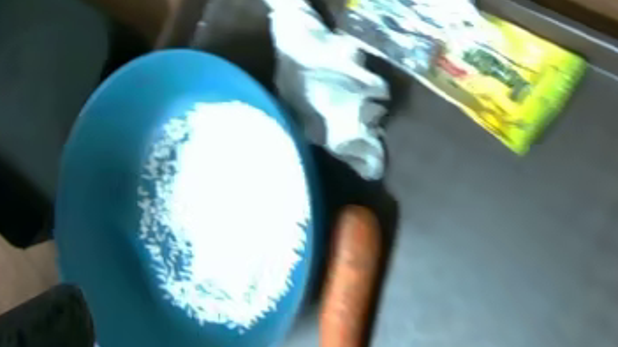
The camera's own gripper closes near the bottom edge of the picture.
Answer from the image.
Determine the left-right offset of the white tissue from the fingertips. Answer: Left 15 millimetres.
how much further does the gripper need to advance to be level with the white tissue Answer: 225 millimetres.
Do you know how far the fingertips are from the carrot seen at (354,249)? Answer: 216 millimetres.
